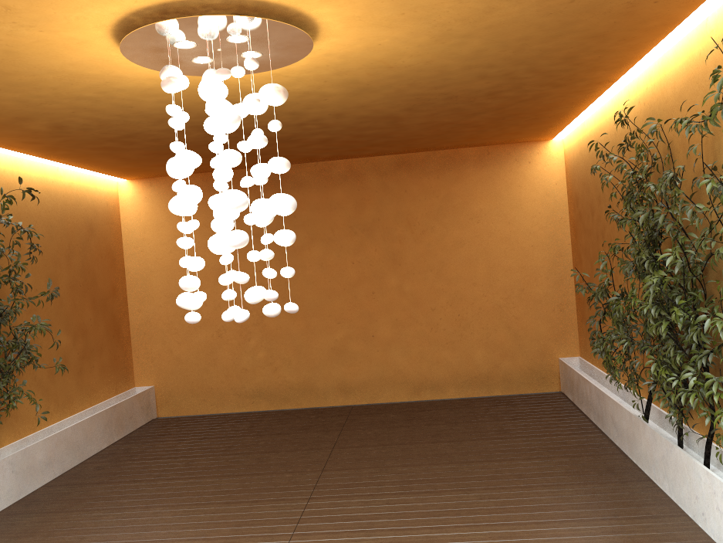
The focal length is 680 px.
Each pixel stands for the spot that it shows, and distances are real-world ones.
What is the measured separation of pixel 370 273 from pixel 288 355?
4.72 ft

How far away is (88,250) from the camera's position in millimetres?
7728

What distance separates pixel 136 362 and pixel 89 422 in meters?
1.73

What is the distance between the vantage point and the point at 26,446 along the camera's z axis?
5.89 metres

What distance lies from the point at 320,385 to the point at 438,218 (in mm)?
2494

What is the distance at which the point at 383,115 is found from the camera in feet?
19.6

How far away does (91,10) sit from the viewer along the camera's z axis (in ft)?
10.4

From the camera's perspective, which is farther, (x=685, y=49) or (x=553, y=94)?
(x=553, y=94)

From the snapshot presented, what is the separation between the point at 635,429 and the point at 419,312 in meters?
3.45

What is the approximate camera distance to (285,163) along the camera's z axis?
3.67 m

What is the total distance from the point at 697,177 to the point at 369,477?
10.7 feet

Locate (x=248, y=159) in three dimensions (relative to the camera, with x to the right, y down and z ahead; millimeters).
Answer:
(-1285, -1268, 7762)

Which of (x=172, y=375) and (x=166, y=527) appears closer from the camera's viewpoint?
(x=166, y=527)

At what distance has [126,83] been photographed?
173 inches

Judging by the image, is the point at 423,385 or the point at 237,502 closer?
the point at 237,502

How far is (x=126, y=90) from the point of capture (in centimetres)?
454

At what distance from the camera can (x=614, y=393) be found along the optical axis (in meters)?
6.64

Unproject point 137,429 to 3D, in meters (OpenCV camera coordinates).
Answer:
(-2.59, 1.83, 7.97)

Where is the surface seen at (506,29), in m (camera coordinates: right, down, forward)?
(0.83, -1.38, 3.91)

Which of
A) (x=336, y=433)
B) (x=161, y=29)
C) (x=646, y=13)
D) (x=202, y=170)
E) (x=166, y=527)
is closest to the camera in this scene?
(x=161, y=29)

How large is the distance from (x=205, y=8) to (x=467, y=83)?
239 cm

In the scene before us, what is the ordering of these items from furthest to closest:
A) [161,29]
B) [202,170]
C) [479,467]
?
[202,170] > [479,467] > [161,29]

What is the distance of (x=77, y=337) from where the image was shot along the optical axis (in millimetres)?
7344
